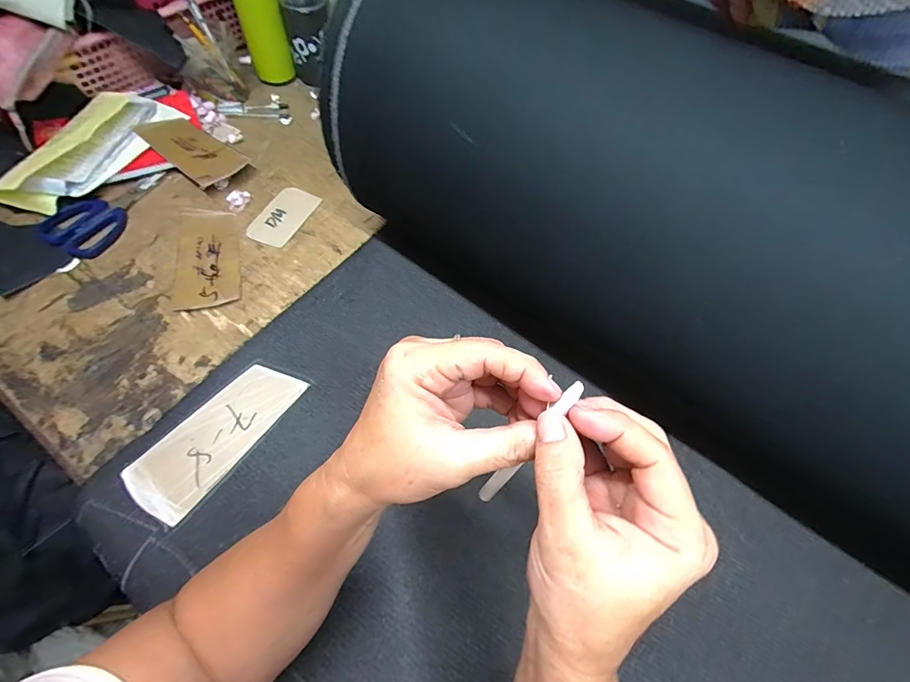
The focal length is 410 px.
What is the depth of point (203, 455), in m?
0.39
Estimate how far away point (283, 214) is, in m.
0.54
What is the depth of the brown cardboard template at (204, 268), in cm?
49.4
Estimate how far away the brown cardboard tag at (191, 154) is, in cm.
56.6
